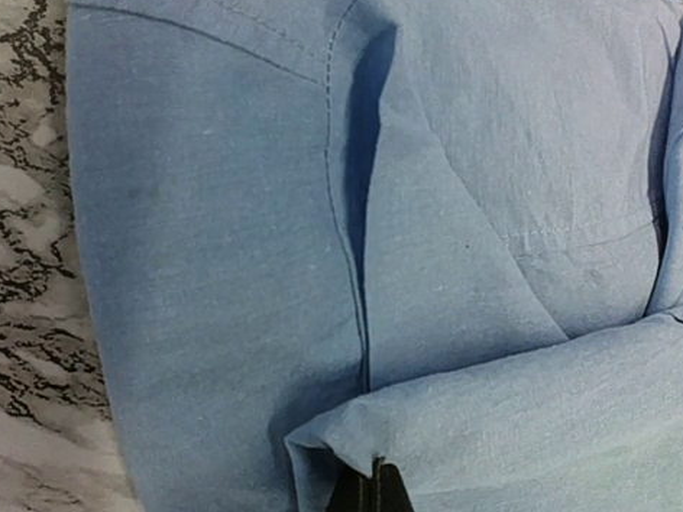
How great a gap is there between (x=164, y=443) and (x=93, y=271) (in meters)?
0.038

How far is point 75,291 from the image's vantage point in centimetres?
9.0

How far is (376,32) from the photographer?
0.104m

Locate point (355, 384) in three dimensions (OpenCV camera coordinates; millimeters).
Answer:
(3, 29, 107)

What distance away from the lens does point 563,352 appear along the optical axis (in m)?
0.124

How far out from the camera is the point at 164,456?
0.092 metres

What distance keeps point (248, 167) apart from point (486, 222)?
62 millimetres

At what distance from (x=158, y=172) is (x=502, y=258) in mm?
86

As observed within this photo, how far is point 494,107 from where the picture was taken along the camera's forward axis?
0.123 meters

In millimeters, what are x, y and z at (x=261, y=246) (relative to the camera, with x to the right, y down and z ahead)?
(-16, -2, 95)

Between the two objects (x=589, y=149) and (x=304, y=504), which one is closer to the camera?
(x=304, y=504)

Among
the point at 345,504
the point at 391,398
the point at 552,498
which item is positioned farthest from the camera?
the point at 552,498

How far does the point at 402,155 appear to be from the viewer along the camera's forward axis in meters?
0.108

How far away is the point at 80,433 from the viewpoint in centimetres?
9.2

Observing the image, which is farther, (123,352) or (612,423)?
(612,423)

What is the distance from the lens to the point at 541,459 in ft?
0.387

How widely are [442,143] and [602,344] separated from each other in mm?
79

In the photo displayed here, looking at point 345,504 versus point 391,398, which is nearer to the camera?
point 345,504

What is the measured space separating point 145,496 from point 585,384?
4.64 inches

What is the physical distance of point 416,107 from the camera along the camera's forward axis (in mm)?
110

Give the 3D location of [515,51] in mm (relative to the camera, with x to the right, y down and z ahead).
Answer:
(50, -58, 125)

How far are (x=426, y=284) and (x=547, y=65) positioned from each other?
0.079m

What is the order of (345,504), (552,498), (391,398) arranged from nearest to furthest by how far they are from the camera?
(345,504), (391,398), (552,498)
